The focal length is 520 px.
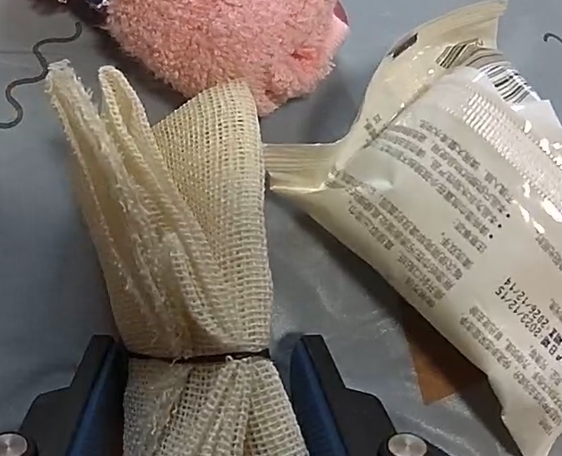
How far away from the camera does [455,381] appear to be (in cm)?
12.6

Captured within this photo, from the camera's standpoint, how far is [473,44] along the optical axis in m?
0.130

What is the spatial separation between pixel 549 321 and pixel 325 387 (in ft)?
0.184

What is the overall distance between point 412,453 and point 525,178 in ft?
0.209

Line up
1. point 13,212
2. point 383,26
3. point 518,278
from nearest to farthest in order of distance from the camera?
point 518,278 < point 13,212 < point 383,26

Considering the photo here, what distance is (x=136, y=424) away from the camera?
0.327 ft

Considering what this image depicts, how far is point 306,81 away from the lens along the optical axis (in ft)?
0.440

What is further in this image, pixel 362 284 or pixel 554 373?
pixel 362 284

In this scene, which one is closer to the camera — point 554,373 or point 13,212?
point 554,373

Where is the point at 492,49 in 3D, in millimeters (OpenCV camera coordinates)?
(61, -49, 130)

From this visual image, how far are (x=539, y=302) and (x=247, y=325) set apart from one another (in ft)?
0.220

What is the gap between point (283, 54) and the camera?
0.123 meters

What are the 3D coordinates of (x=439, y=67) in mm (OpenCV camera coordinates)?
(42, -41, 125)

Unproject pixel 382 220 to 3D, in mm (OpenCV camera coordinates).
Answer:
(23, -2, 113)

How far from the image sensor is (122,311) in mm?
109

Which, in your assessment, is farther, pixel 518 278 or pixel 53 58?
pixel 53 58

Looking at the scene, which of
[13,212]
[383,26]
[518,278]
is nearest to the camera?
[518,278]

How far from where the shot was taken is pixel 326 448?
88 mm

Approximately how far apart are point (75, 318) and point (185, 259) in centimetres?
4.1

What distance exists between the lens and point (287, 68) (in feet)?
0.420

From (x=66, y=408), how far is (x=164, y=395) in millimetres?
23

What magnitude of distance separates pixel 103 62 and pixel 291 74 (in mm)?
61

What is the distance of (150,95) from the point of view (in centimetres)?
14.2
